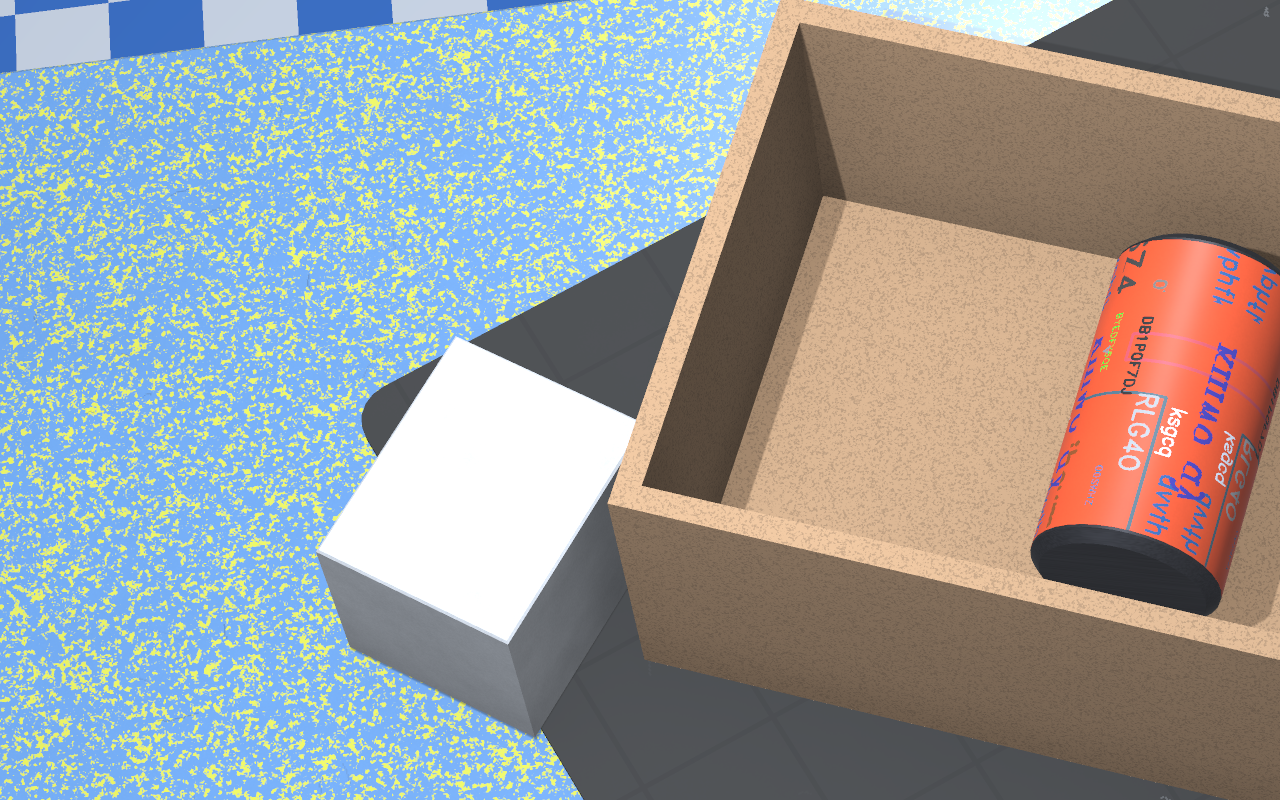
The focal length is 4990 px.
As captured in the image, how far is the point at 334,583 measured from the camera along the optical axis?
1.688m

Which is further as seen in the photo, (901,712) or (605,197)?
(605,197)

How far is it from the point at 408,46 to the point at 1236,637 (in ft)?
1.453

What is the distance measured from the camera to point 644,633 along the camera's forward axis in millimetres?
1703

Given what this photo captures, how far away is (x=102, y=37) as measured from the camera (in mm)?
2702

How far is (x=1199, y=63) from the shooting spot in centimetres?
181.3

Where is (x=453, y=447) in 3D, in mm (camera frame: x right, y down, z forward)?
(-63, 16, 1683)

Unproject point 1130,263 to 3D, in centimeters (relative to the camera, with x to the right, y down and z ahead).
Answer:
(16.8, -4.7, 171.2)

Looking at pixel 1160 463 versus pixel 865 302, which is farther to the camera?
pixel 865 302

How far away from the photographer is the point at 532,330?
5.870 ft

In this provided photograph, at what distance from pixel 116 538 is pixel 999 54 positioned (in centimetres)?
35.9

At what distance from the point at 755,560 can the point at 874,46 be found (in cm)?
19.2

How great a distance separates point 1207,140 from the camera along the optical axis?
5.525 ft

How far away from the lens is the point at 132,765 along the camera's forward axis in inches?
68.00

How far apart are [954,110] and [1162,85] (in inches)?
3.21

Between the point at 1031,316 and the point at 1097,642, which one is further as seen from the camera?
the point at 1031,316

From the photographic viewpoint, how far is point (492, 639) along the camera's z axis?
165.1cm
